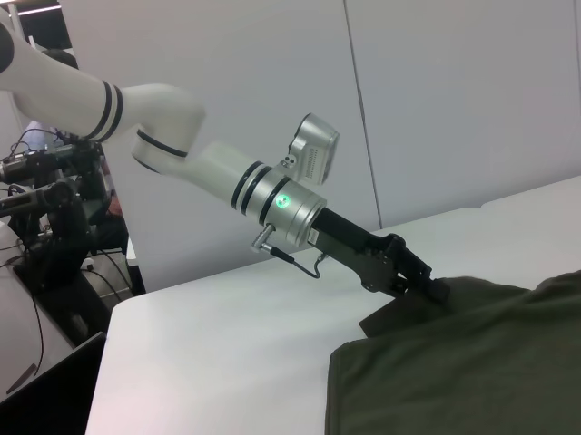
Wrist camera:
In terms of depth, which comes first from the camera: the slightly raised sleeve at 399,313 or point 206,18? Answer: The slightly raised sleeve at 399,313
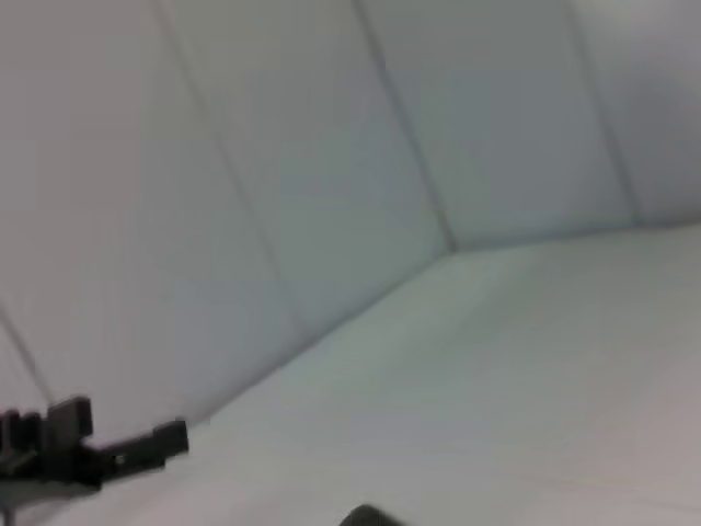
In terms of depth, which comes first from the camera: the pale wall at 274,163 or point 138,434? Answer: Point 138,434
